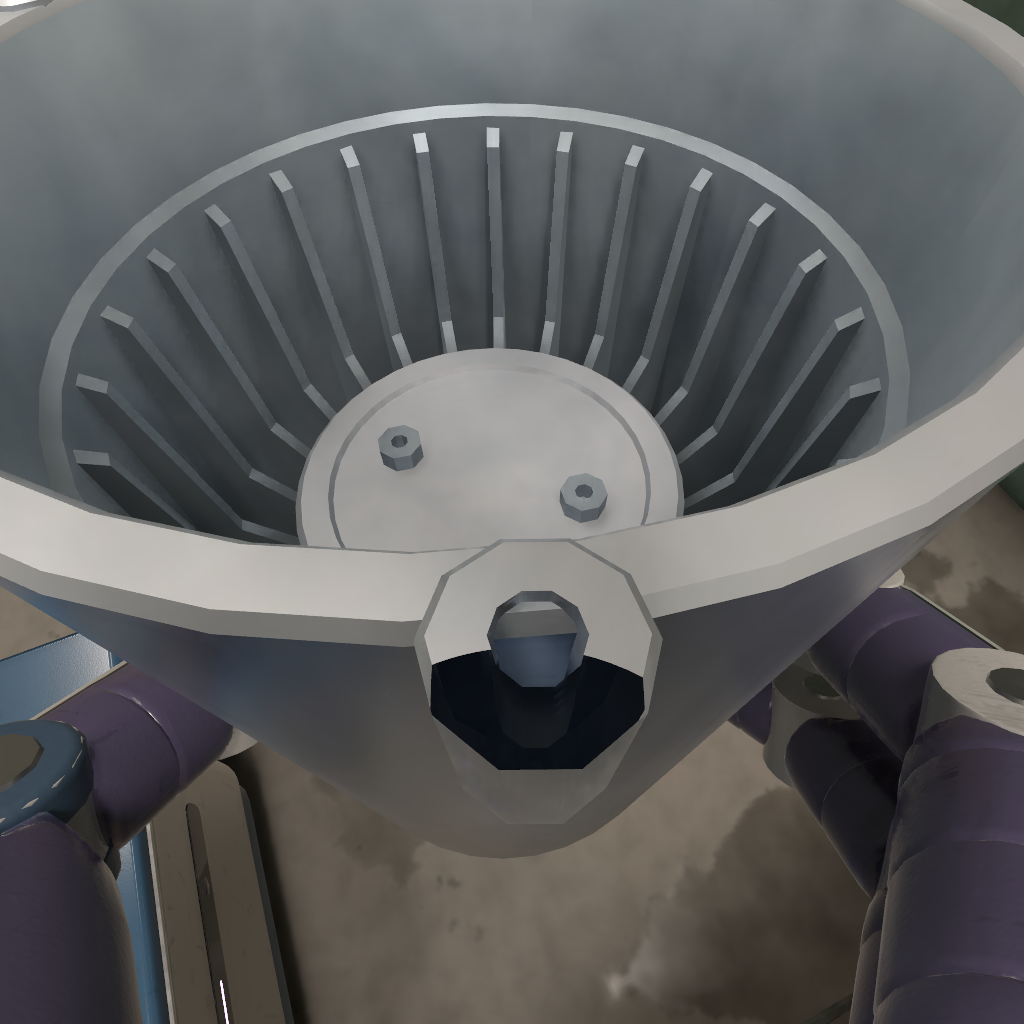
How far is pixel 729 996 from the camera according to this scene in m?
0.55

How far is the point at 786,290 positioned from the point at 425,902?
65.9cm

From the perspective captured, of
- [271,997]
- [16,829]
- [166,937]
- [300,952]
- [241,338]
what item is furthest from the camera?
[300,952]

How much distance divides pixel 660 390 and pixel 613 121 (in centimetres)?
4.0

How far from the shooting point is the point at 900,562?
0.03 metres

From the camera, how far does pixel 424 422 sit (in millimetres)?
90

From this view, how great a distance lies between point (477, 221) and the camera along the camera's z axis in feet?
0.31

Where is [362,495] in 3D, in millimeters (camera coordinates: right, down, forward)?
(-20, -2, 83)

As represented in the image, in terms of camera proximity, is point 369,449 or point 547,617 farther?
point 369,449

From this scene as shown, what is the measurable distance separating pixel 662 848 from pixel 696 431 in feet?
2.03

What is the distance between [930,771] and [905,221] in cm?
5.1

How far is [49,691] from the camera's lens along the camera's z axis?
1.628ft

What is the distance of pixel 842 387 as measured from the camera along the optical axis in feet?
0.21

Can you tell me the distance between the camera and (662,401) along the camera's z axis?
0.10 metres

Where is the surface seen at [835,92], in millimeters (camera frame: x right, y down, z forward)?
(32, -41, 61)

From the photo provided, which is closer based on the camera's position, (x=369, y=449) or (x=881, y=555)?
(x=881, y=555)

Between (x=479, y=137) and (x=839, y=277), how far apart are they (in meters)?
0.05

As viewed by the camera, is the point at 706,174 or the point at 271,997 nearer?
the point at 706,174

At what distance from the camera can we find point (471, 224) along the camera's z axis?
94 mm

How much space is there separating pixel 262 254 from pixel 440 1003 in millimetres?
662

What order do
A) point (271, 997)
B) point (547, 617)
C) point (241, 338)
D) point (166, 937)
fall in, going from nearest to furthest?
1. point (547, 617)
2. point (241, 338)
3. point (166, 937)
4. point (271, 997)

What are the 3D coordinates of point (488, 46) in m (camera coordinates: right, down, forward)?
(-0.003, -0.057, 0.076)

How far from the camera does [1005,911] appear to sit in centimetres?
4.3
